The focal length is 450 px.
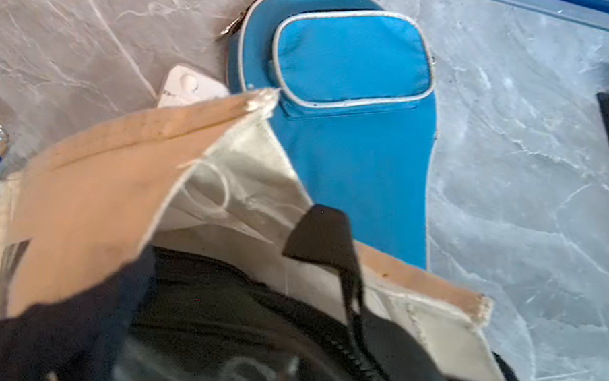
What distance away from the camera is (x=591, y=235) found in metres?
0.585

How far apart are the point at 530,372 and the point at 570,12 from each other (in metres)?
0.414

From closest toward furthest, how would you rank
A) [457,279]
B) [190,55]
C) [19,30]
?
[19,30], [190,55], [457,279]

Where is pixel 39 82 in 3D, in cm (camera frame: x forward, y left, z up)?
(31.6, 20.9, 8.0)

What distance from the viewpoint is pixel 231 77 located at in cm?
39.3

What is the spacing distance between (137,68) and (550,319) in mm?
449

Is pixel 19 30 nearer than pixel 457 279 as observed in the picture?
Yes

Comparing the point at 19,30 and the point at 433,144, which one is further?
the point at 433,144

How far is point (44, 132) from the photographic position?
1.024ft

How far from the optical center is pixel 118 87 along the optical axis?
1.148 feet

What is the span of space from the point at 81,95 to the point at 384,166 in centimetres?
26.5

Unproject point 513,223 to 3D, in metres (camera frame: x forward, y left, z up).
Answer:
(0.537, -0.194, -0.027)

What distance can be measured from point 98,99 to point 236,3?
0.166 metres

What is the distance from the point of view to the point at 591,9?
725 millimetres

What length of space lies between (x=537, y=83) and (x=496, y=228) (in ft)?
0.603

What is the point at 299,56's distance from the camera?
0.391 meters

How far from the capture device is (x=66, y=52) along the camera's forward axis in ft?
1.087

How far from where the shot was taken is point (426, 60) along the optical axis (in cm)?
44.1

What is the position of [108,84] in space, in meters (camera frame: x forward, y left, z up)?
(0.346, 0.162, 0.082)

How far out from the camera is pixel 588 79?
0.648 meters

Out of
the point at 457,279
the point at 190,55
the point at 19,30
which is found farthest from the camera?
the point at 457,279

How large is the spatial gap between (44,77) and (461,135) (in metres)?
0.415
